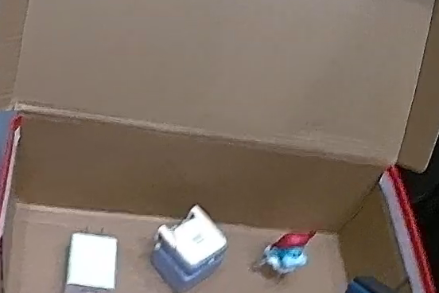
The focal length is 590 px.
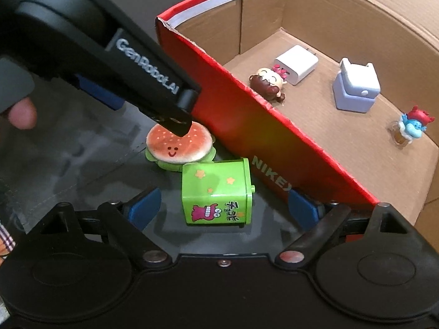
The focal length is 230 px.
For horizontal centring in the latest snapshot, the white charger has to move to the left.
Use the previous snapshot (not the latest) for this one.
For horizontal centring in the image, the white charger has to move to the right.
